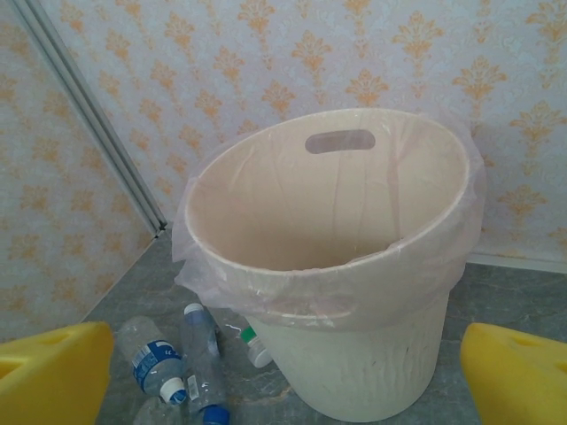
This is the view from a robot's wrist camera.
Range to the surface at (292, 360)?
33.9 cm
The surface at (179, 347) is how far from the camera?
56.6 cm
Camera distance of the surface at (140, 346)?
51.0 cm
Less than 90 cm between the lens and the surface at (254, 258)?
Yes
